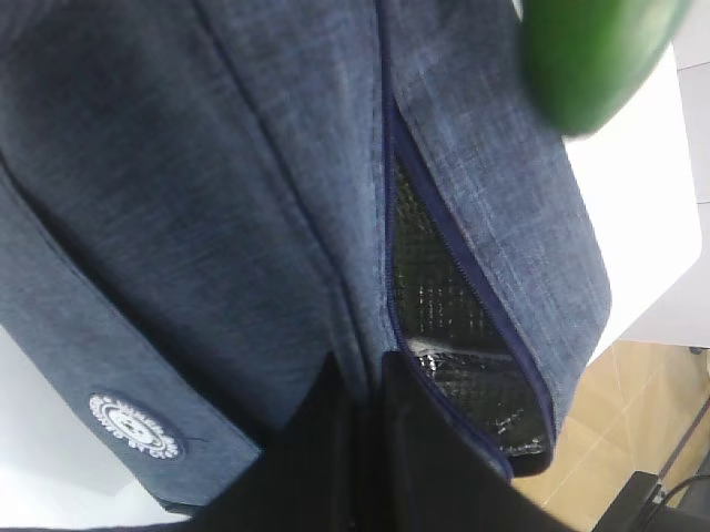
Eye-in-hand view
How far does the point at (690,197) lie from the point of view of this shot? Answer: 0.717 meters
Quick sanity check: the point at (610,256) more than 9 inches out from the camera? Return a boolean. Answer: true
